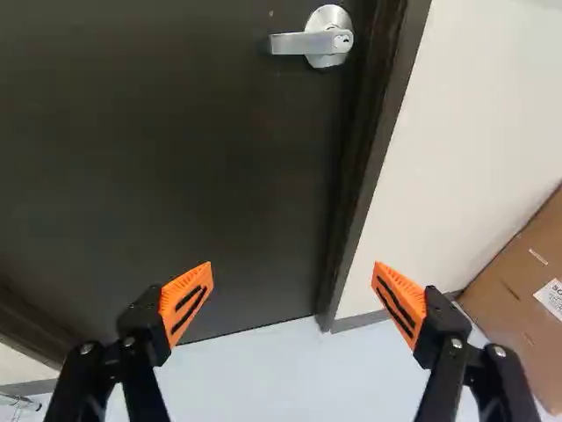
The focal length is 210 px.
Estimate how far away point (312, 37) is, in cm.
28.9
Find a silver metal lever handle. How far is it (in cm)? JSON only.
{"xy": [330, 41], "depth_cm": 29.6}
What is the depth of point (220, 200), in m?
0.504
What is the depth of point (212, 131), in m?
0.404
